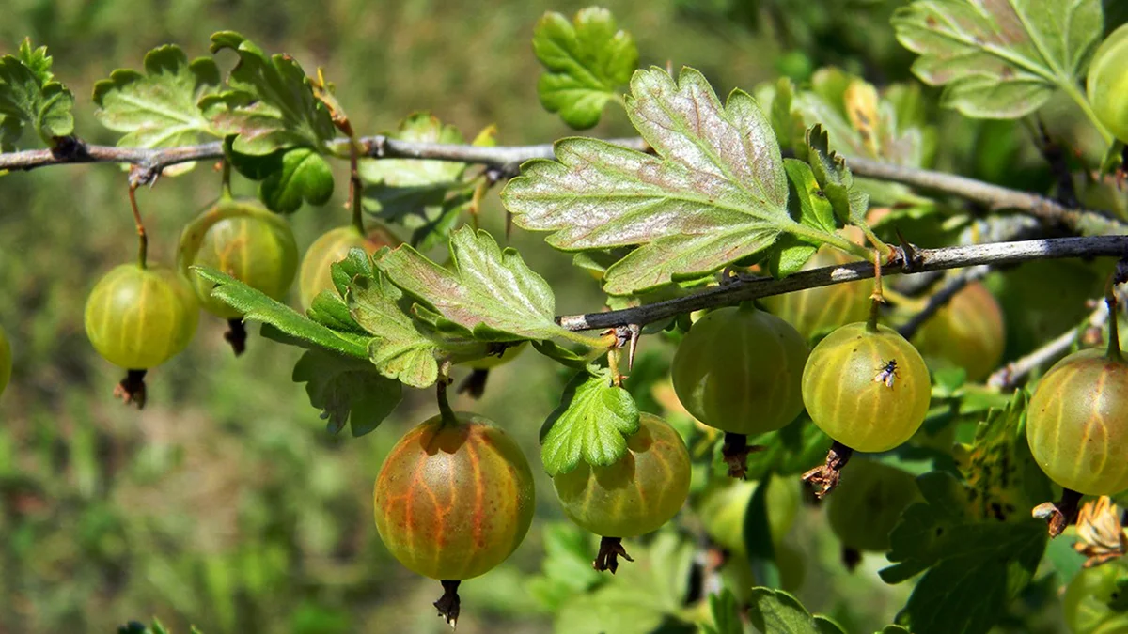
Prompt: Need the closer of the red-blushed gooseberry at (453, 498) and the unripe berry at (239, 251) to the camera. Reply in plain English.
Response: The nearer to the camera, of the red-blushed gooseberry at (453, 498) and the unripe berry at (239, 251), is the red-blushed gooseberry.

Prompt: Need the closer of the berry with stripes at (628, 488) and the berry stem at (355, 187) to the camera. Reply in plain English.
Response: The nearer to the camera, of the berry with stripes at (628, 488) and the berry stem at (355, 187), is the berry with stripes.

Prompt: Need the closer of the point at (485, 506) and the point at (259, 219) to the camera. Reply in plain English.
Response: The nearer to the camera, of the point at (485, 506) and the point at (259, 219), is the point at (485, 506).

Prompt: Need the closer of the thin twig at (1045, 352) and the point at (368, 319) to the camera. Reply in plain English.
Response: The nearer to the camera, of the thin twig at (1045, 352) and the point at (368, 319), is the point at (368, 319).

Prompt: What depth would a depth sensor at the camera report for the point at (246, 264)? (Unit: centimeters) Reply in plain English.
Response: The depth of the point at (246, 264) is 20 cm.

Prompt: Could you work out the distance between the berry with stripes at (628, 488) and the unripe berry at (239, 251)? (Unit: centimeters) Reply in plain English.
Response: Going straight from the berry with stripes at (628, 488) to the unripe berry at (239, 251) covers 6 cm.

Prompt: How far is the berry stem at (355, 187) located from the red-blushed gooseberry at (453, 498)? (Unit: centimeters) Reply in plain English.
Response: The straight-line distance between the berry stem at (355, 187) and the red-blushed gooseberry at (453, 498) is 5 cm.

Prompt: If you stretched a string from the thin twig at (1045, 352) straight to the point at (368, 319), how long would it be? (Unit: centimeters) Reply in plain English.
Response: The distance of the thin twig at (1045, 352) from the point at (368, 319) is about 10 cm.

